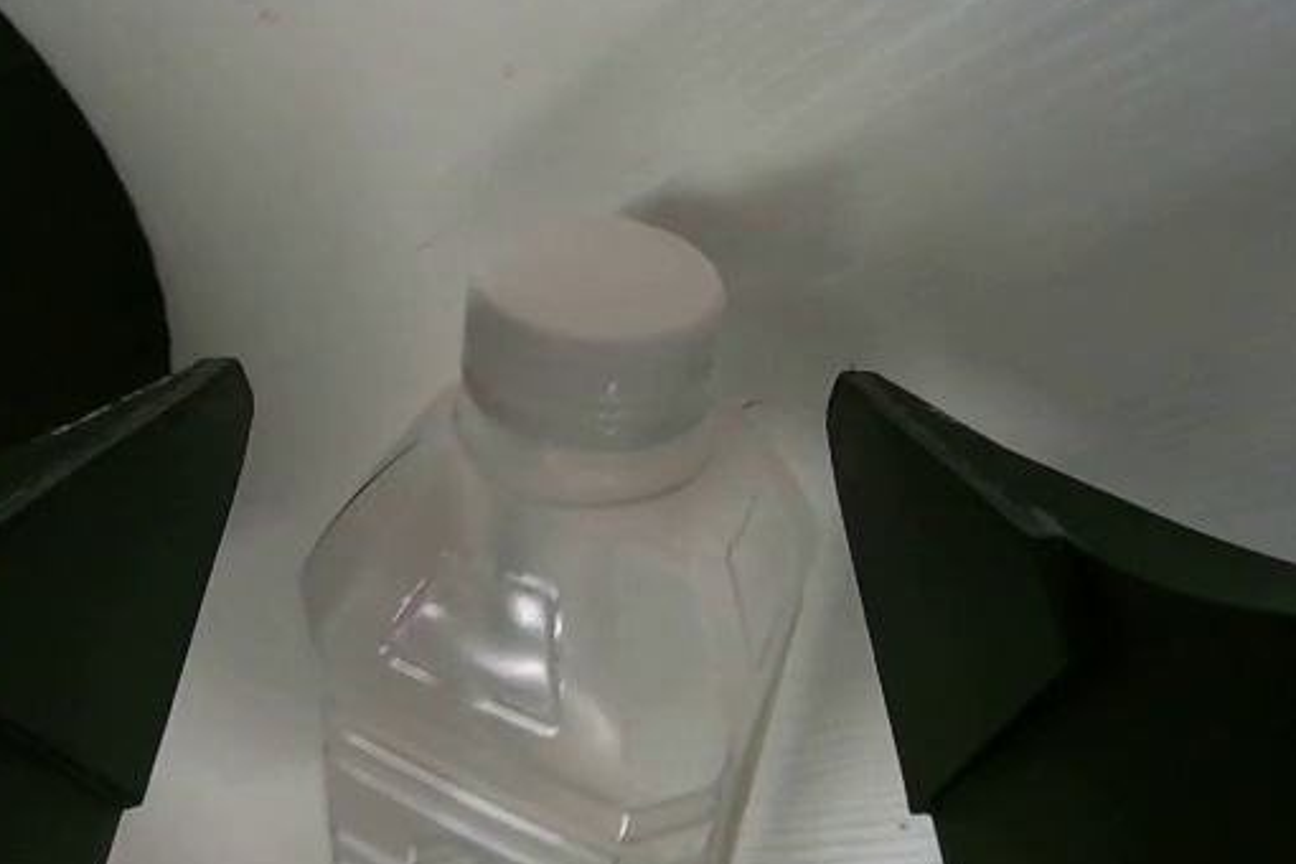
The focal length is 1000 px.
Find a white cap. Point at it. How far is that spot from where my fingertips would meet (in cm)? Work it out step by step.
Where the fingertips would meet: at (537, 398), depth ≈ 14.9 cm
White cap: at (593, 316), depth ≈ 15.7 cm
Ahead = object depth - fingertip depth = 15.7 - 14.9 = 0.8 cm
Right of the fingertips ≈ 0.8 cm
Down from the fingertips ≈ -1.2 cm
Distance = √(ahead² + right² + down²) = √(0.8² + 0.8² + (-1.2)²) = 1.6 cm
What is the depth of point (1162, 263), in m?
0.153
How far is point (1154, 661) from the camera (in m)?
0.068
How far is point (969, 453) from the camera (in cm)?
10.8
